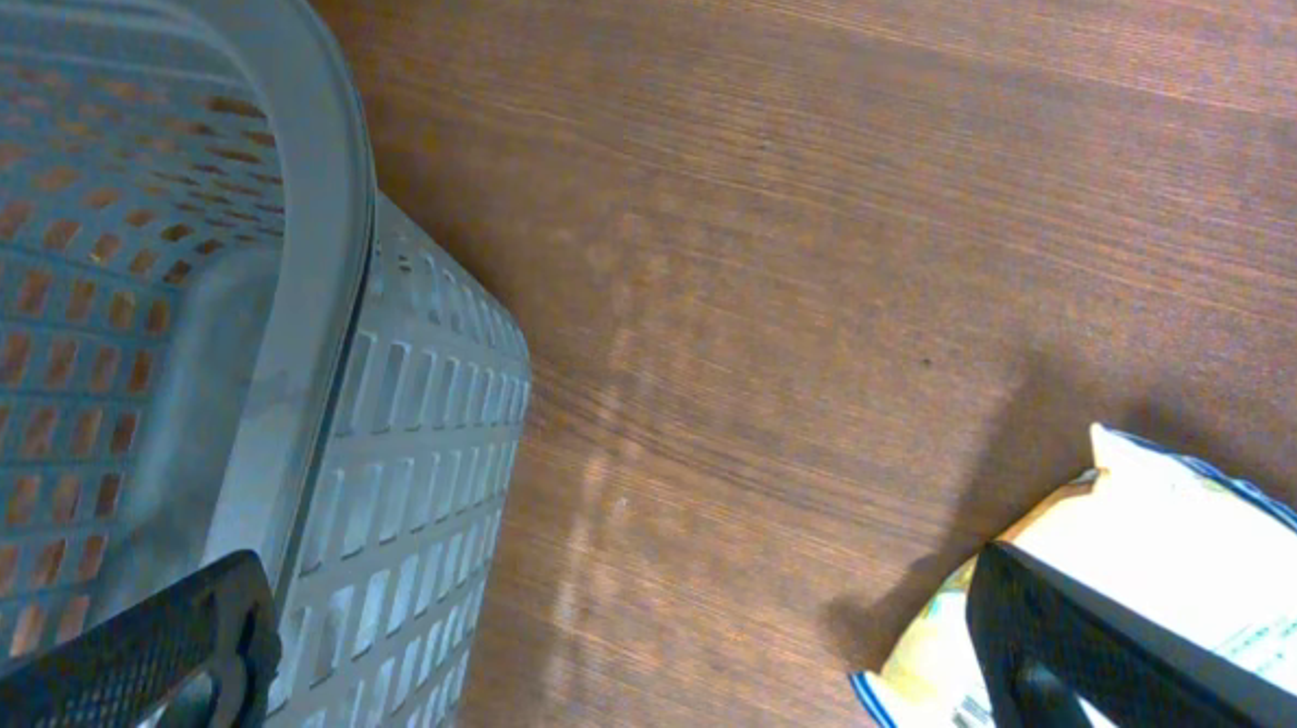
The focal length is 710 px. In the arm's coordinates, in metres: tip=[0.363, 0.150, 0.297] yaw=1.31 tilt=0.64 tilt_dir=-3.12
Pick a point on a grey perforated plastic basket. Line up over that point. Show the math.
Grey perforated plastic basket: at (184, 282)
Spot straight below the gripper: (735, 484)
Error right in the picture ~ -0.333 m
Error up in the picture ~ 0.116 m
Picture right, in the arm's axes = (cos(yaw), sin(yaw)) = (cos(1.31), sin(1.31)) = (0.258, 0.966)
Picture up, in the arm's axes = (-sin(yaw), cos(yaw)) = (-0.966, 0.258)
Move = error right * picture right + error up * picture up = -0.333 * (0.258, 0.966) + 0.116 * (-0.966, 0.258) = (-0.198, -0.292) m
Target = tip + move = (0.363, 0.150) + (-0.198, -0.292) = (0.165, -0.142) m
Distance to move = sqrt((-0.198)**2 + (-0.292)**2) = 0.353 m
Lined up before moving (within 0.02 m)? 0.353 >= 0.02, so no
